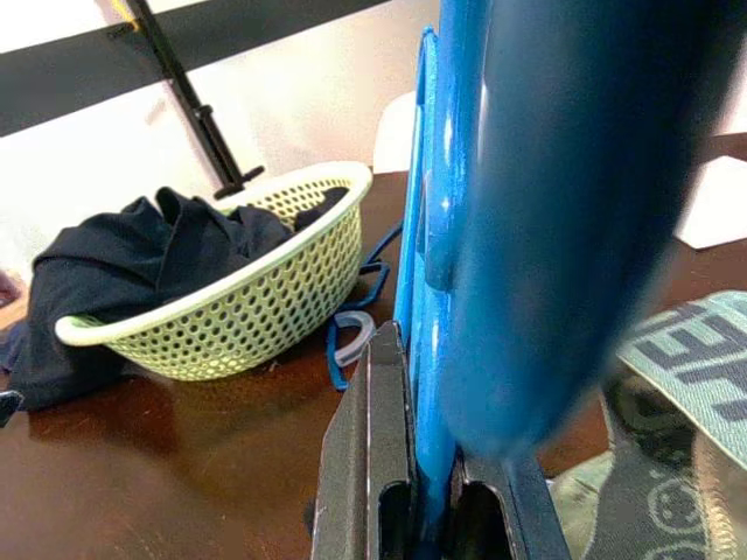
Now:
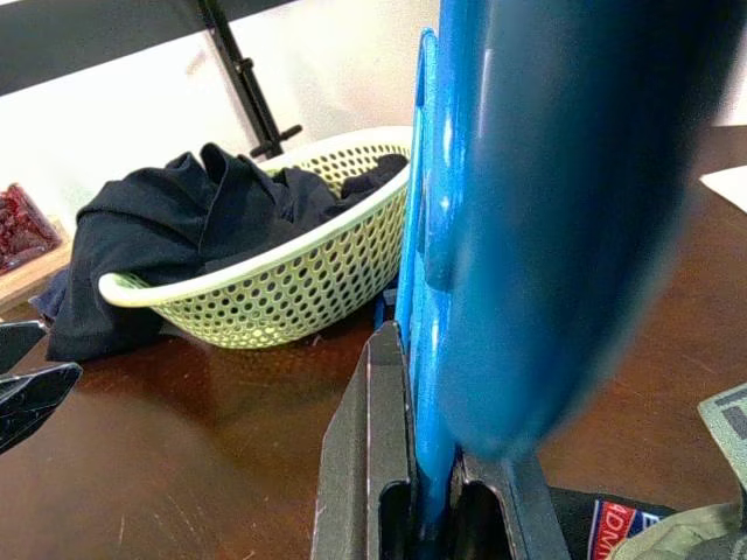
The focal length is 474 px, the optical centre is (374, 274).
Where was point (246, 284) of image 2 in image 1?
[199, 314]
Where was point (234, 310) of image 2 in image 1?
[189, 342]
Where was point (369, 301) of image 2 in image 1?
[321, 325]
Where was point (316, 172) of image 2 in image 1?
[270, 208]
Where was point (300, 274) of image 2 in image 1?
[250, 303]
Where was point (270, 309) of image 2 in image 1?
[224, 338]
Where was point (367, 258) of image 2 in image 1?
[315, 284]
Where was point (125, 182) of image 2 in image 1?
[80, 228]
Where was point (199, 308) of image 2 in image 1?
[155, 342]
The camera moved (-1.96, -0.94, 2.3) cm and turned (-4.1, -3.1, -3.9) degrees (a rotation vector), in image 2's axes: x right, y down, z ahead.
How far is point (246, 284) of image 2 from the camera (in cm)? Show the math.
In image 1: (199, 314)
Lens distortion: small
Corrected for the turn = (199, 314) rotated by (4.1, 3.1, 3.9) degrees = (227, 269)
Shift in x = 227 - 246 = -19 px
Pixels from centre = 227 - 374 = -147 px
Depth = (focal length * move right - pixels from centre * move ahead) / shift = (474 * (-1.96) - (-147) * 2.3) / (-19) = (-929.04 - (-338.1)) / (-19) = -590.94 / (-19) = 31.1 cm
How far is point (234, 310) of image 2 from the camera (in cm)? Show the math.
In image 1: (189, 342)
Lens distortion: small
Corrected for the turn = (189, 342) rotated by (4.1, 3.1, 3.9) degrees = (216, 295)
Shift in x = 216 - 234 = -18 px
Pixels from centre = 216 - 374 = -158 px
Depth = (focal length * move right - pixels from centre * move ahead) / shift = (474 * (-1.96) - (-158) * 2.3) / (-18) = (-929.04 - (-363.4)) / (-18) = -565.64 / (-18) = 31.4 cm
